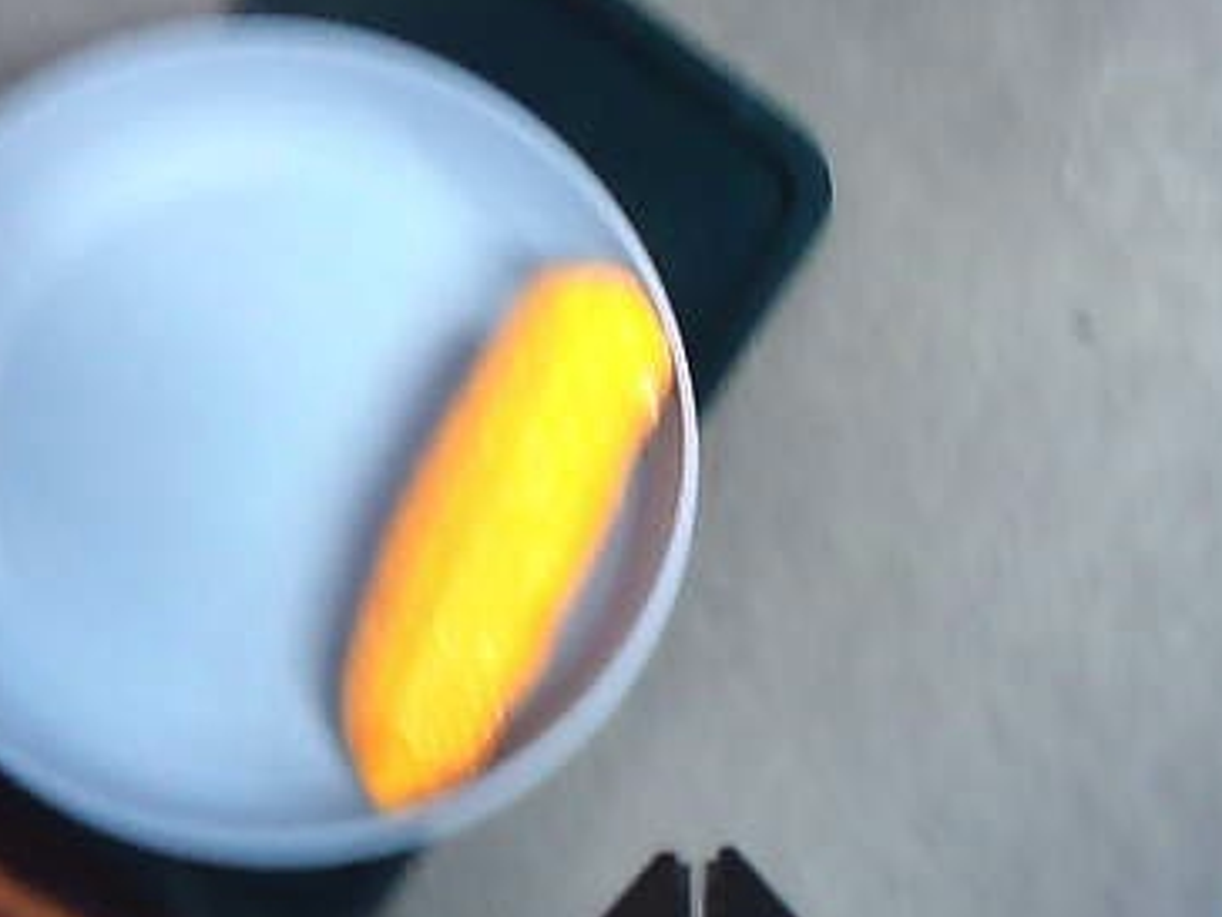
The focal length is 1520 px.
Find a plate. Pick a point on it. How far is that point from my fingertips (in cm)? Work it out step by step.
Where the fingertips would meet: at (712, 892), depth ~ 12.3 cm
Plate: at (109, 424), depth ~ 39.1 cm
Forward = object depth - fingertip depth = 39.1 - 12.3 = 26.8 cm
Right of the fingertips ~ -15.2 cm
Down from the fingertips ~ -5.5 cm
Total distance = sqrt(forward**2 + right**2 + down**2) = sqrt(26.8**2 + (-15.2)**2 + (-5.5)**2) = 31.3 cm
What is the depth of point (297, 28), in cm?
42.7
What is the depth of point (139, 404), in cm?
39.4
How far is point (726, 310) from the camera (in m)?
0.439
